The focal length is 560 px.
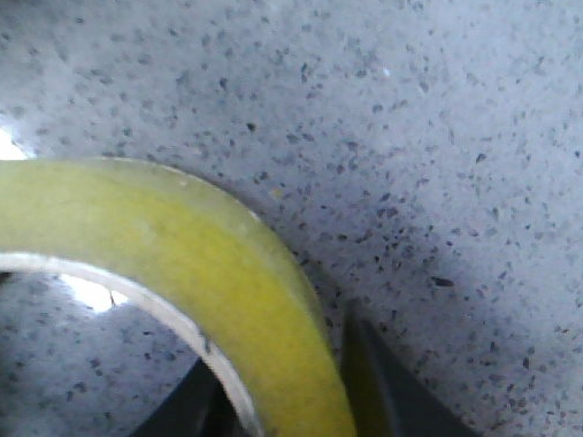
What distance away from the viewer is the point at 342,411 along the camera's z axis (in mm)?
91

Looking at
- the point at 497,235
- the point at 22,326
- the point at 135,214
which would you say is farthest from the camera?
the point at 497,235

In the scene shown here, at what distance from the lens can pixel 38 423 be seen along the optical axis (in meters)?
0.147

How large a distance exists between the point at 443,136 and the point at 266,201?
54 mm

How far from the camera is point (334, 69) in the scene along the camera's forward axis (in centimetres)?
15.7

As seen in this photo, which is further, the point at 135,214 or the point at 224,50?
the point at 224,50

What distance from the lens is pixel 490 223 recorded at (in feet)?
0.543

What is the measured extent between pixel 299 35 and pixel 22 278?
98 millimetres

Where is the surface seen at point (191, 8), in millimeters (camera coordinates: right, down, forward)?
(-27, -56, 151)

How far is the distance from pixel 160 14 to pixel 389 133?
70 mm

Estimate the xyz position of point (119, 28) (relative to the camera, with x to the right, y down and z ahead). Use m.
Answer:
(-0.045, -0.050, 0.148)

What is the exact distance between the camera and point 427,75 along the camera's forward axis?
0.162 m

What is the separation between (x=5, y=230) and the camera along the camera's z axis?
0.078 m

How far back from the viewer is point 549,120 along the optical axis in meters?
0.168

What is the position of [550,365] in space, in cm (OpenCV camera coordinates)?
(7.6, 4.3, 16.9)

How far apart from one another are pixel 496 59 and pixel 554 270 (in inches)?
2.52

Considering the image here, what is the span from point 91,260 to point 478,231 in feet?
0.392

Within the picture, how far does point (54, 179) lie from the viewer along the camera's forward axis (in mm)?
83

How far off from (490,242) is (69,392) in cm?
12.3

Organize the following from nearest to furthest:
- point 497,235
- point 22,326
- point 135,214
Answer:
point 135,214
point 22,326
point 497,235

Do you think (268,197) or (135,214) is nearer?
(135,214)

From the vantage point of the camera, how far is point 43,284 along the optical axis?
146 millimetres

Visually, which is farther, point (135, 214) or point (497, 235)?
point (497, 235)
